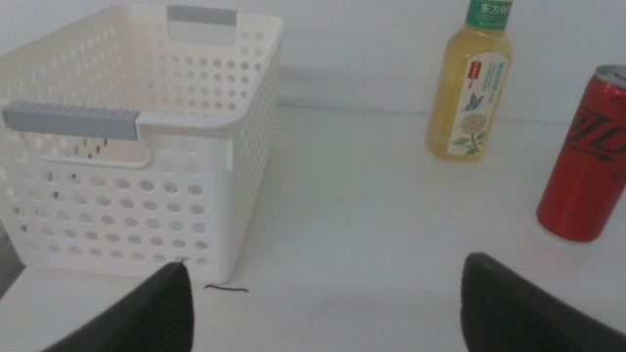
<question>For the next grasp on the bottle, shift left or shift right?</question>
<answer>Right.</answer>
<question>Are my fingertips within 18 centimetres of the red can? Write 1 for yes and 0 for no.</question>
<answer>0</answer>
<question>What is the remaining forward travel for the fingers to reach the bottle, in cm?</question>
<answer>36.0 centimetres.</answer>
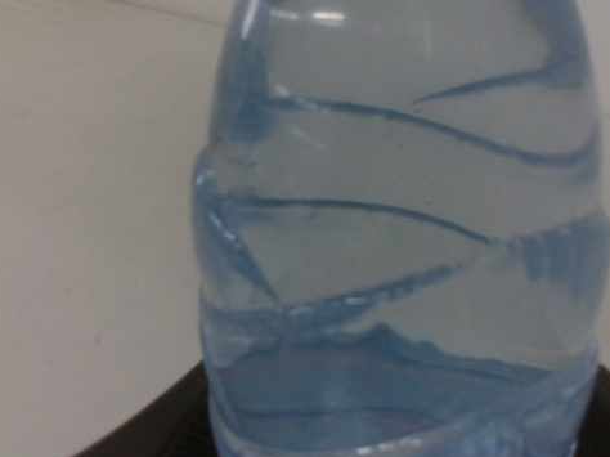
<question>For the next grasp on the bottle, shift left or shift right?</question>
<answer>Right.</answer>
<question>What is the remaining forward travel for the fingers to reach the bottle, in cm?</question>
<answer>15.2 centimetres.</answer>
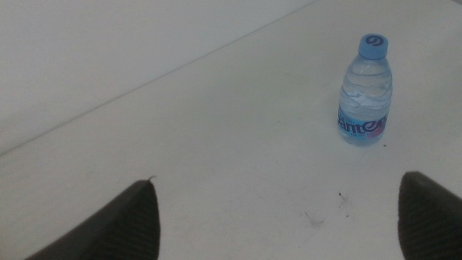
<question>For the next grasp on the bottle, shift left or shift right?</question>
<answer>Right.</answer>
<question>What is the remaining forward travel for the fingers to reach the bottle, in cm?</question>
<answer>33.3 centimetres.</answer>
